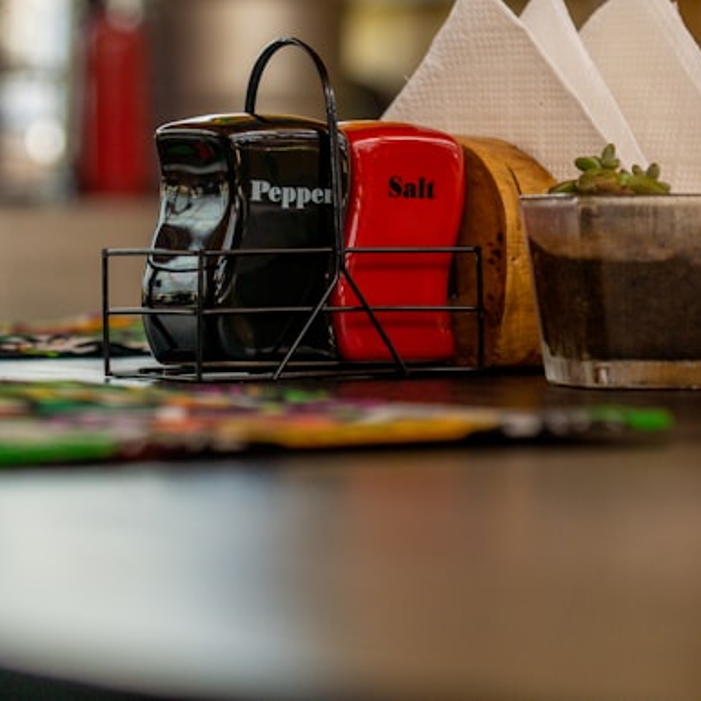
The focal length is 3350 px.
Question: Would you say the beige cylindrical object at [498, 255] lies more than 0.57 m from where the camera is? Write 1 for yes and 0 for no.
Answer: 1

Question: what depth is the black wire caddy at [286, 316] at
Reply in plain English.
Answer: The black wire caddy at [286, 316] appears at a camera distance of 1.181 m.

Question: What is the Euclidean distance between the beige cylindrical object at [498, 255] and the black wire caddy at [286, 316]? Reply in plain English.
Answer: The real-world distance between the beige cylindrical object at [498, 255] and the black wire caddy at [286, 316] is approximately 0.086 m.

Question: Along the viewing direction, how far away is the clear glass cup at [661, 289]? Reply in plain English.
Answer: The picture puts the clear glass cup at [661, 289] at a depth of 1.096 m.

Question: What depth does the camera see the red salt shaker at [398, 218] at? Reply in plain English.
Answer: The z-distance from the camera to the red salt shaker at [398, 218] is 1.208 m.

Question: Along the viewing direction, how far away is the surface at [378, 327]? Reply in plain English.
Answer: From the viewpoint of this photo, the surface at [378, 327] is 1.162 m away.

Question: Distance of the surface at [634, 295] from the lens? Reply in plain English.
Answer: The picture puts the surface at [634, 295] at a depth of 1.097 m.

